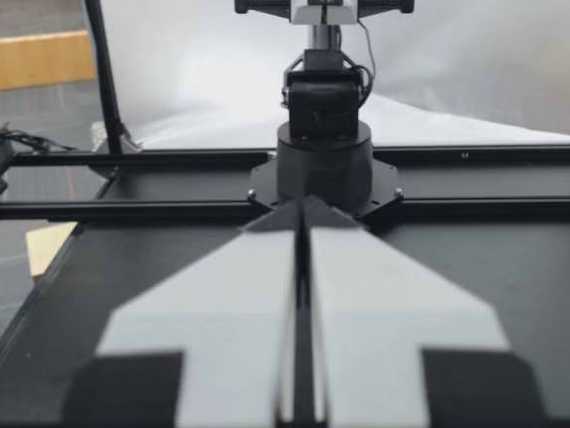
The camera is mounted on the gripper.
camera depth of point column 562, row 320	53.5 centimeters
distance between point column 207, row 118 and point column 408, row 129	32.5 centimeters
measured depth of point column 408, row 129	100.1 centimeters
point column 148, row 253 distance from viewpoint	66.8 centimeters
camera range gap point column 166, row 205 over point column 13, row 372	22.5 centimeters
